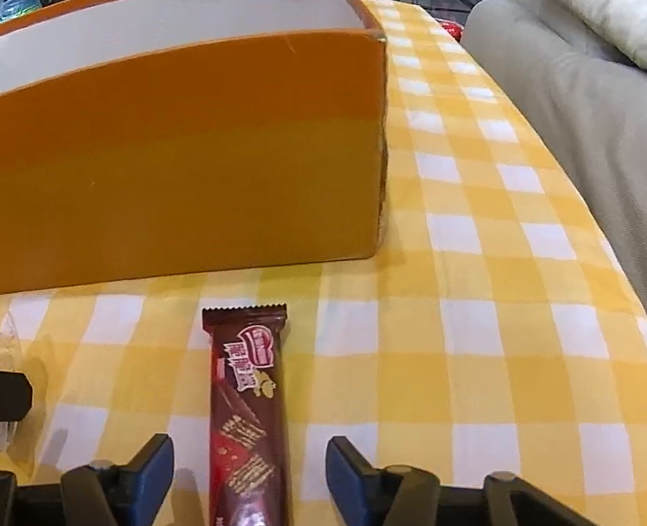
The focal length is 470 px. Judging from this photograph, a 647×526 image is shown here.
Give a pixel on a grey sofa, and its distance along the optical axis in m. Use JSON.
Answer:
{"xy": [639, 173], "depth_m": 0.394}

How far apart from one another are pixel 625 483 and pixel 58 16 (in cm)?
46.4

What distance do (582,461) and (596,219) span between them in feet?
1.180

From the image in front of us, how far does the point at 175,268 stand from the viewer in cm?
23.0

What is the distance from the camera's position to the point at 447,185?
0.917 feet

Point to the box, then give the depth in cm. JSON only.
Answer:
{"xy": [131, 159], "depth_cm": 18.3}

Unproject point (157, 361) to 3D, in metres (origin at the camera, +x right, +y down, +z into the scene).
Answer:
(-0.073, 0.043, 0.196)

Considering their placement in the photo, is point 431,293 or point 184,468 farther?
point 431,293

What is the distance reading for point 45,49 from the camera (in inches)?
12.60

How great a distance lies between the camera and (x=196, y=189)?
19.9 centimetres

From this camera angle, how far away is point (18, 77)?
330mm

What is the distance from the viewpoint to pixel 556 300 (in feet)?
0.707

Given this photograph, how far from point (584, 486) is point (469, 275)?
4.42 inches

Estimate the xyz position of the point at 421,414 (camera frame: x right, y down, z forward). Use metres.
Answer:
(0.039, 0.057, 0.175)

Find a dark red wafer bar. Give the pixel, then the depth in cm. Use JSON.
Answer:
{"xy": [249, 438], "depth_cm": 13.2}

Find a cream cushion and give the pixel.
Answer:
(639,8)

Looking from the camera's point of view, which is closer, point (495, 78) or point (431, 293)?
point (431, 293)

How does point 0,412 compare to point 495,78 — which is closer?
point 0,412

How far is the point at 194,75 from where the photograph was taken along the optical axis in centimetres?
16.3

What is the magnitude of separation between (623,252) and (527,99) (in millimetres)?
288

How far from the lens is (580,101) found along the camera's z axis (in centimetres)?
49.1
